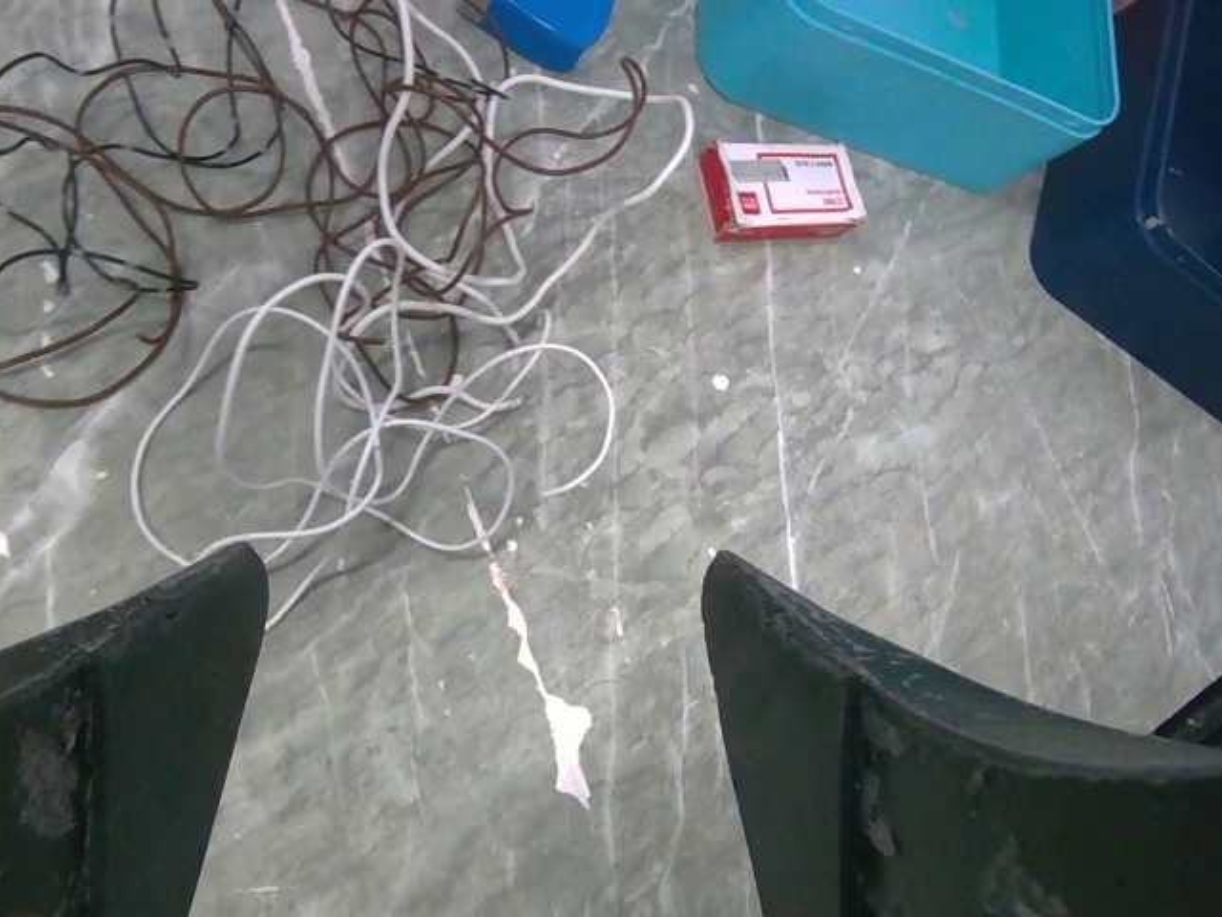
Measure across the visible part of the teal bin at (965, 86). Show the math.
Physical span ~ 17.9 cm
Edge pixels: (726, 96), (1117, 96)
Span in the image = 1117 - 726 = 391 px
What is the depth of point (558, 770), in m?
0.277
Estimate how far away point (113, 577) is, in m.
0.239
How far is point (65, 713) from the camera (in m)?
0.083
